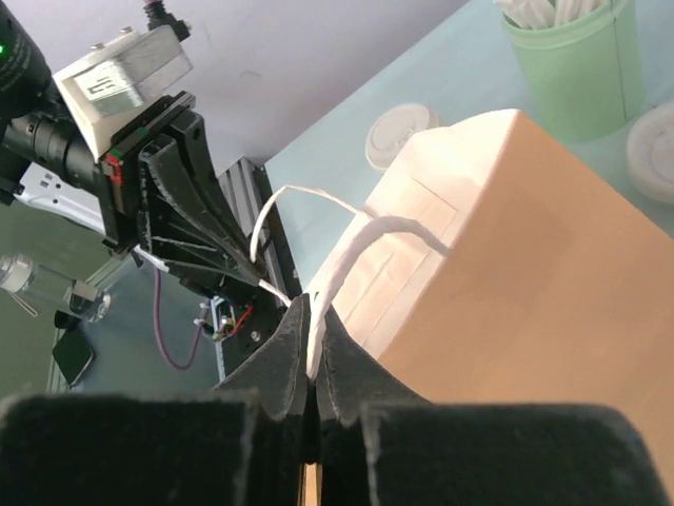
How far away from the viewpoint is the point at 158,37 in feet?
0.68

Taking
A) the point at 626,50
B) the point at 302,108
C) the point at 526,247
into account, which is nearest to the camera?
the point at 526,247

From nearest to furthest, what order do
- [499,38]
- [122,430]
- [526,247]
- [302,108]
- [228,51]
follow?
1. [122,430]
2. [526,247]
3. [499,38]
4. [228,51]
5. [302,108]

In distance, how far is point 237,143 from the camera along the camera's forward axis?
0.86 m

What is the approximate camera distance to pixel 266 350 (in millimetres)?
98

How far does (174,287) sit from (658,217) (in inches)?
27.95

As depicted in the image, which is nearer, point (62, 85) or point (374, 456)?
point (374, 456)

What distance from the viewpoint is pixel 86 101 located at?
0.21 meters

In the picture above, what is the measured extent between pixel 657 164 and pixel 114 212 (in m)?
0.46

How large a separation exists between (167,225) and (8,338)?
1514mm

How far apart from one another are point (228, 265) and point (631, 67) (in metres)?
0.42

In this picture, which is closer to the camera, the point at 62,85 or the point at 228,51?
the point at 62,85

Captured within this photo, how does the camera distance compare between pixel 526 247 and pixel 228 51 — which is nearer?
pixel 526 247

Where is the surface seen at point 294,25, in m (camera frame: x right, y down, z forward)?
(-0.070, -0.369, 0.732)

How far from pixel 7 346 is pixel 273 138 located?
4.069 ft

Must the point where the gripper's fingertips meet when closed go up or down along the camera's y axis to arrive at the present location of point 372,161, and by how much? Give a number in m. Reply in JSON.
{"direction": "up", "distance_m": 0.117}

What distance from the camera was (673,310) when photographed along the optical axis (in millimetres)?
212

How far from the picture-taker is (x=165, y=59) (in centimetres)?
21.2

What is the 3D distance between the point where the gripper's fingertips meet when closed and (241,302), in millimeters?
528

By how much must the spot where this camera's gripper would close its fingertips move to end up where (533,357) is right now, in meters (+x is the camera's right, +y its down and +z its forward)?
(0.090, 0.027, 0.043)

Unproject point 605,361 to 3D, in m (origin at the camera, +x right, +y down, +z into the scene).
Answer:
(0.116, 0.047, 0.200)

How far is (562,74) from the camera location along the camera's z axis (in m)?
0.44

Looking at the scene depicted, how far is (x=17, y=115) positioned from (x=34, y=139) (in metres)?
0.02

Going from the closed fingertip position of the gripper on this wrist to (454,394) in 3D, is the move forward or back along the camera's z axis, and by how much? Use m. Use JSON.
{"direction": "forward", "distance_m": 0.033}

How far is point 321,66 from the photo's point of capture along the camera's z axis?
2.605 feet

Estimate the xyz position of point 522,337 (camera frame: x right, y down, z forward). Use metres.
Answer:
(0.076, 0.035, 0.190)

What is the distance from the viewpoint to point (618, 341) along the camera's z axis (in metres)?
0.20
